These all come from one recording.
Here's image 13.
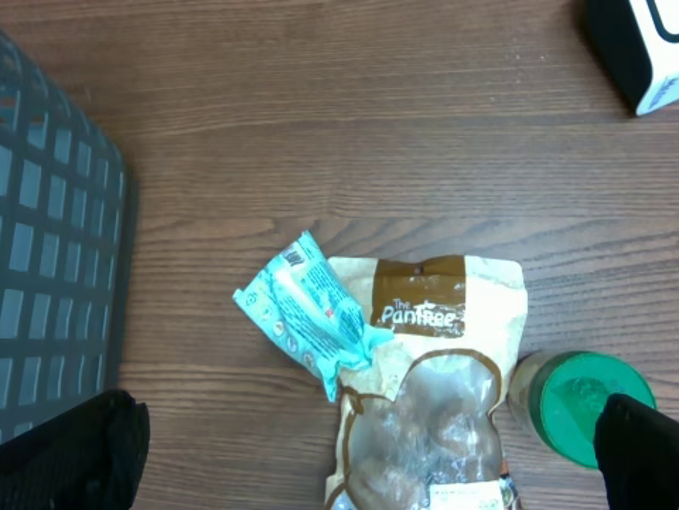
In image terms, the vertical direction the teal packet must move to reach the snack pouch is down.
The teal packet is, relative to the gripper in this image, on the left.
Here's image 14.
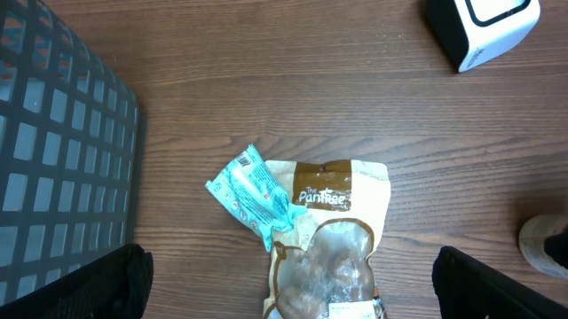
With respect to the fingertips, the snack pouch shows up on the right side of the frame.
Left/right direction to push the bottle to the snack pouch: left.
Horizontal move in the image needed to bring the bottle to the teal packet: left.
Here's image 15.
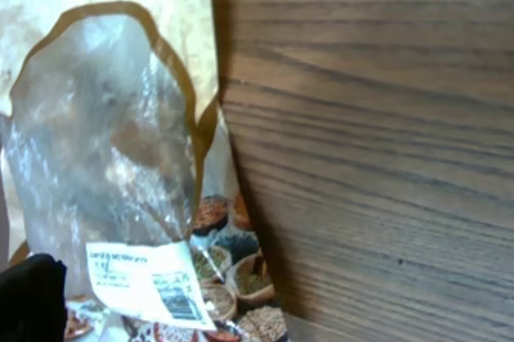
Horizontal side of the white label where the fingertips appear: right
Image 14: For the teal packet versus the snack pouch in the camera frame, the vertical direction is up.
